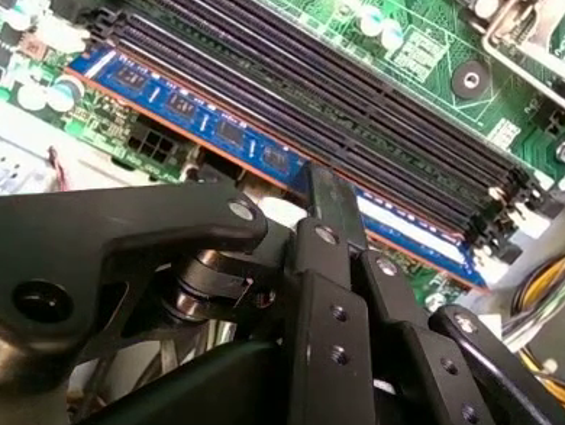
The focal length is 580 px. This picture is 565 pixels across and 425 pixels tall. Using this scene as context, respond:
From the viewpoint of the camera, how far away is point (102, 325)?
0.09 m

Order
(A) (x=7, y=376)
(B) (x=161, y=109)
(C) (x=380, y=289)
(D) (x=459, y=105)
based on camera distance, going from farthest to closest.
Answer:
1. (D) (x=459, y=105)
2. (B) (x=161, y=109)
3. (C) (x=380, y=289)
4. (A) (x=7, y=376)

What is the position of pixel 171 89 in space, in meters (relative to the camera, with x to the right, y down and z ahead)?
(-0.031, -0.035, 0.162)

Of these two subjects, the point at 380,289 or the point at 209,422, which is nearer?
the point at 209,422

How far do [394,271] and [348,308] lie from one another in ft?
0.12

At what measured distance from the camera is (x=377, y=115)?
0.576 ft

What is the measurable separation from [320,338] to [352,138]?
105 mm

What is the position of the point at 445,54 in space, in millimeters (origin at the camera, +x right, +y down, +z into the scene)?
(50, -48, 173)

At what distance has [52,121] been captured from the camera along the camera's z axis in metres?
0.18

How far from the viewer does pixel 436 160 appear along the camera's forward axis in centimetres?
18.4

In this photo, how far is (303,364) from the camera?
0.253 feet

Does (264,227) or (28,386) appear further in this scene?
(264,227)

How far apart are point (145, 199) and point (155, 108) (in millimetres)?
55

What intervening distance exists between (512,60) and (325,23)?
0.06m

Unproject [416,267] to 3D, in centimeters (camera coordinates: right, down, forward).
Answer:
(5.0, 2.0, 21.0)

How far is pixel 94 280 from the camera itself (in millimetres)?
75

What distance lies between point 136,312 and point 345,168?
0.10m

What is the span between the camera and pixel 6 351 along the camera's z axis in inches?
2.44

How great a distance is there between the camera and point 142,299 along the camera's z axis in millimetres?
102

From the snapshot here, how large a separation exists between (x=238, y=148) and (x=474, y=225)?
0.09 meters

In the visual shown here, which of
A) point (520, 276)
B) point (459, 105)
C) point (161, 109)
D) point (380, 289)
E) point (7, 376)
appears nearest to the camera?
point (7, 376)

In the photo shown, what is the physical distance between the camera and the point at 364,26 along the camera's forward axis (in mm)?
161

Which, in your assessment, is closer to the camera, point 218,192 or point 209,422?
point 209,422
